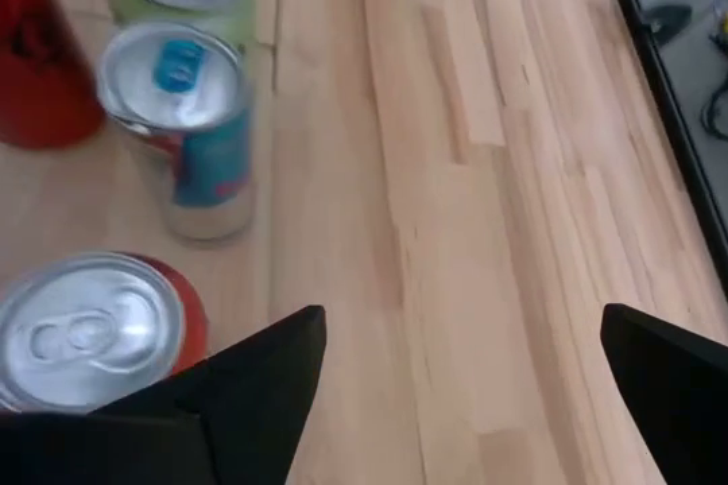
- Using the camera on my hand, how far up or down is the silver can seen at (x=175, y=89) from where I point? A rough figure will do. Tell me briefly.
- Looks like 2 in up.
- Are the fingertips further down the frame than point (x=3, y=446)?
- No.
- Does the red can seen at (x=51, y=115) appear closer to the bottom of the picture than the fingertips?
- No.
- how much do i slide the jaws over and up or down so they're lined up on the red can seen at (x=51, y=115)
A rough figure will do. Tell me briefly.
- Move 9 in left and 2 in up.
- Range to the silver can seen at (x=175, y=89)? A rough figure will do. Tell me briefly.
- The silver can seen at (x=175, y=89) sits about 7 in away.
